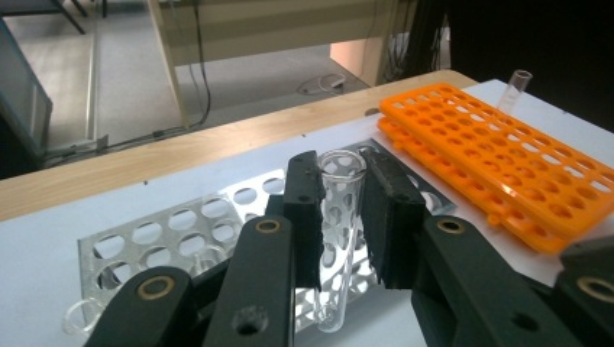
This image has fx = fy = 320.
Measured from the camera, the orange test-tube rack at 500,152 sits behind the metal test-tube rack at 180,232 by 0.116 m.
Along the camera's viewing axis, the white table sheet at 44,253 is 0.278 m out.
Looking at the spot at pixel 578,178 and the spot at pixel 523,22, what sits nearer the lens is the spot at pixel 578,178.
